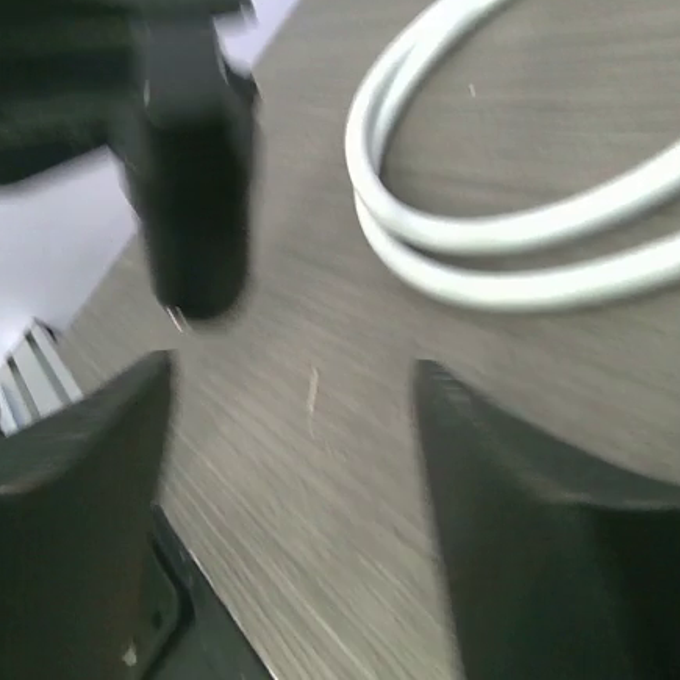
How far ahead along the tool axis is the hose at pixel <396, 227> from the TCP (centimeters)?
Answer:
13.4
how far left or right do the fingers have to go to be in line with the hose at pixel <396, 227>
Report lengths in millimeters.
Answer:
right by 47
